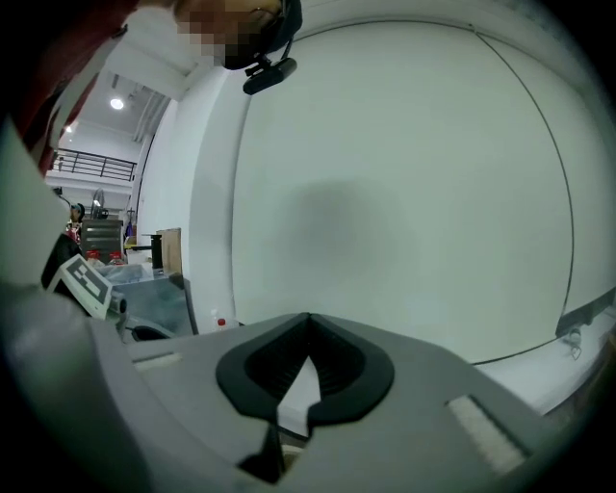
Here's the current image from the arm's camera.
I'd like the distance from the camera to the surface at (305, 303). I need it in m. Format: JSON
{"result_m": 0.512}
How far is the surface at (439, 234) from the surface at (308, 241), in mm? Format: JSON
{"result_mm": 414}
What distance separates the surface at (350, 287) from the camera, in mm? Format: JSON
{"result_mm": 447}
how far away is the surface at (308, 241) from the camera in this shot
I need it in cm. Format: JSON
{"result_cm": 50.4}
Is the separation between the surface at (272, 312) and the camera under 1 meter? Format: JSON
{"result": true}
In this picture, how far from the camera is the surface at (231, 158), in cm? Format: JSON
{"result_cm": 64.7}
